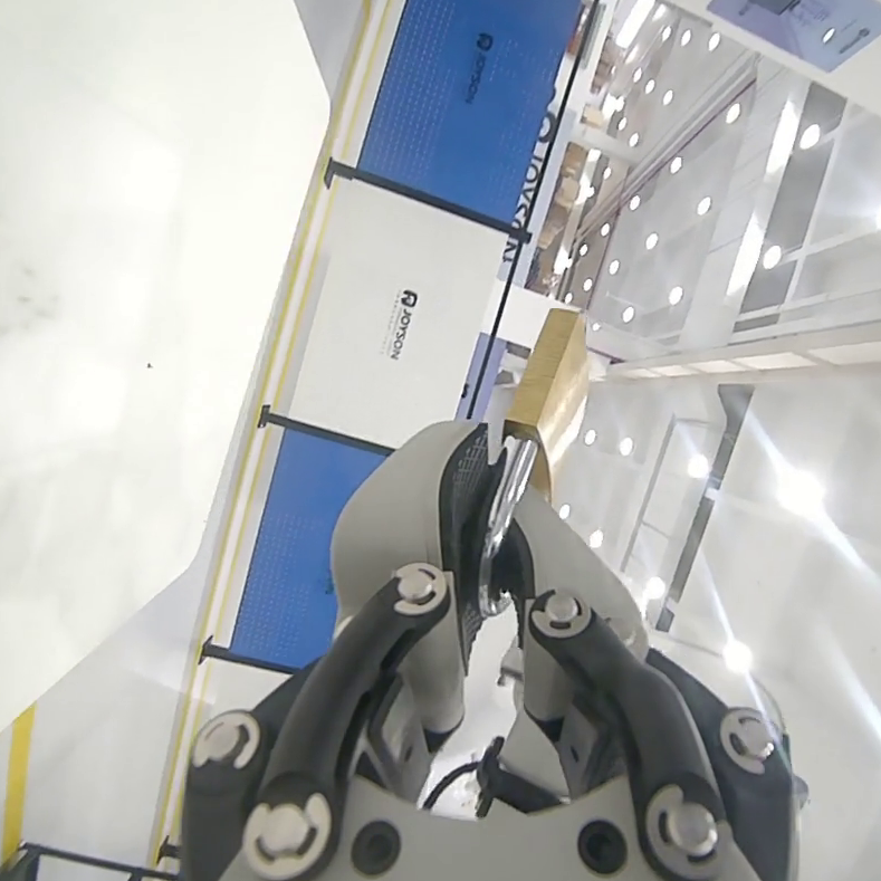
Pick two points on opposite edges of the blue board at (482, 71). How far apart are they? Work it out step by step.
True size ≈ 93.3 cm
Edge pixels: (393, 43), (551, 93)
Size in pixels = sqrt((551 - 393)^2 + (93 - 43)^2) = 166 px
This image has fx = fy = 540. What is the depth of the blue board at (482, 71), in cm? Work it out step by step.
Depth = focal length * true size / size in pixels = 540 * 93.3 / 166 = 303.5 cm
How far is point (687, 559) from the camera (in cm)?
916.1
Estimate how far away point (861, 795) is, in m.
6.22
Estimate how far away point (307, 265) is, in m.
3.09
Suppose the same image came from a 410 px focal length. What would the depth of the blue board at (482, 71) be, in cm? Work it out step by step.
Depth = focal length * true size / size in pixels = 410 * 93.3 / 166 = 230.4 cm
